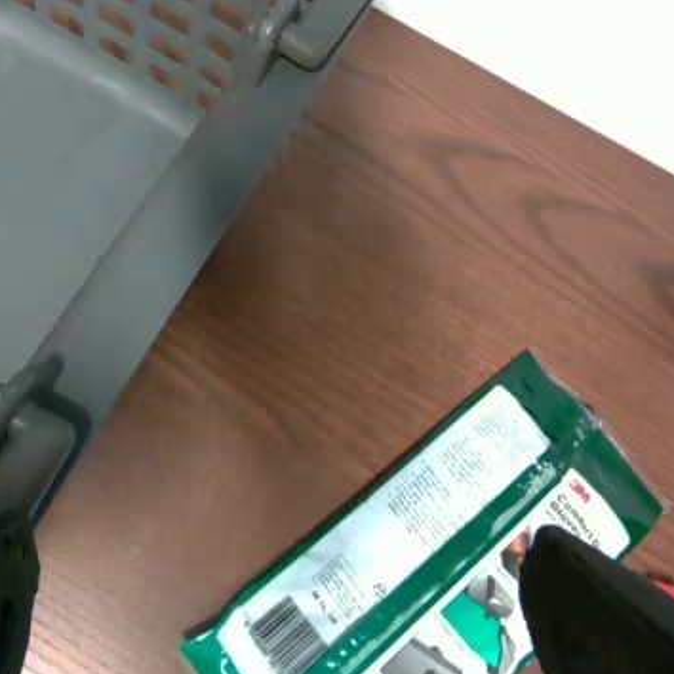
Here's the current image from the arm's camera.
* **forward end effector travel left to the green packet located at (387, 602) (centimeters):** 18
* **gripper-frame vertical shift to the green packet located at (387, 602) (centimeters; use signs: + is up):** -22
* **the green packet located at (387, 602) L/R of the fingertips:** right
